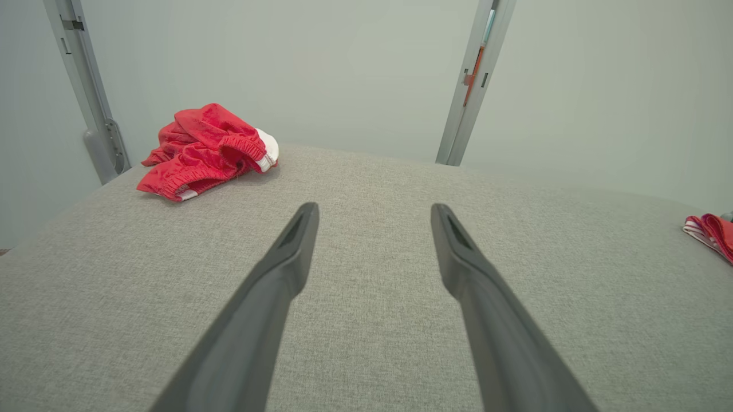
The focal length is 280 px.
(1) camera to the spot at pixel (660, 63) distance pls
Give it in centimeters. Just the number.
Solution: 64.6
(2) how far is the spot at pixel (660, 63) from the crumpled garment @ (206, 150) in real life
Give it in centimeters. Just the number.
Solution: 101.2
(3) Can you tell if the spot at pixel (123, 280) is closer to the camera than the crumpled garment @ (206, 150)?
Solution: yes
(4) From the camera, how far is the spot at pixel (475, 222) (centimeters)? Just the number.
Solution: 34.1
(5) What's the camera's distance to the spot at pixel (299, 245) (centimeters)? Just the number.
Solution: 8.3
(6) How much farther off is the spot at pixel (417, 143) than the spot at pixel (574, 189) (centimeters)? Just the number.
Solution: 30.5
